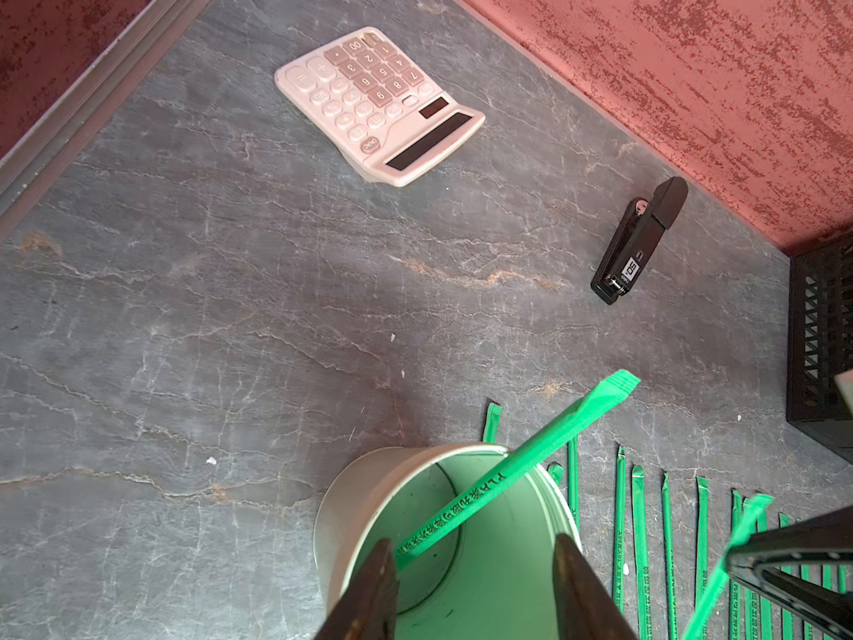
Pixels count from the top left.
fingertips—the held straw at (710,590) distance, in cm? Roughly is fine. 41
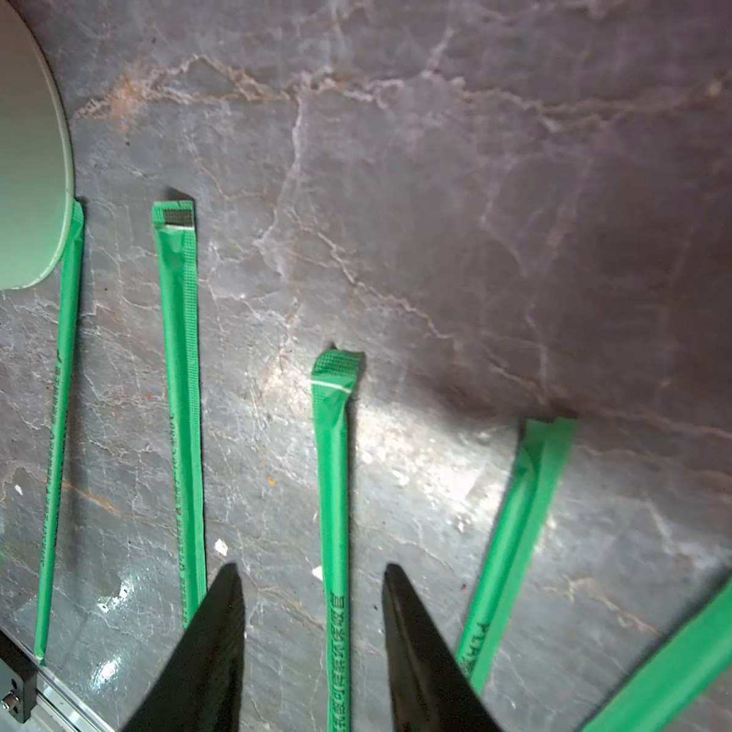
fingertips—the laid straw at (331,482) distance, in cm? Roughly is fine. 4
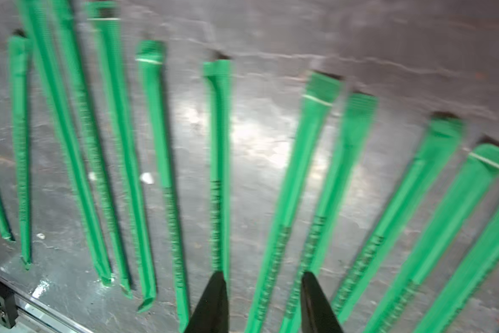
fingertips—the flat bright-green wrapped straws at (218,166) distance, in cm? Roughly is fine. 9
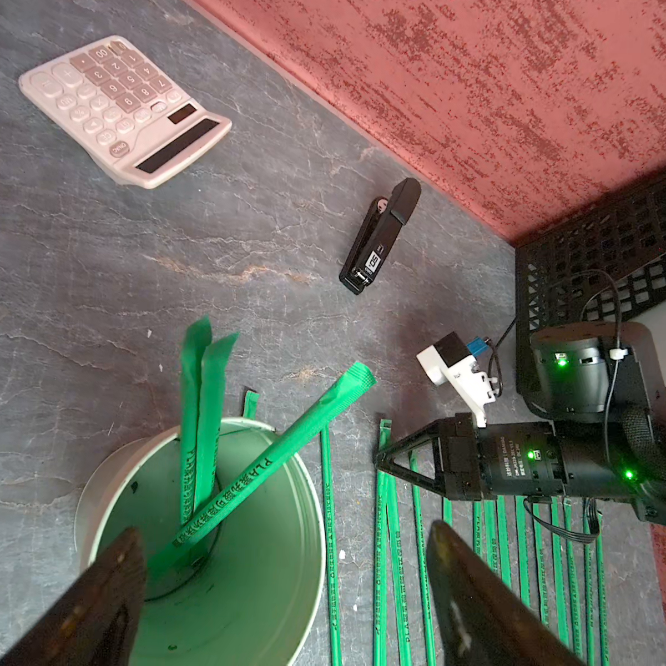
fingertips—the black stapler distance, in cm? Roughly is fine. 39
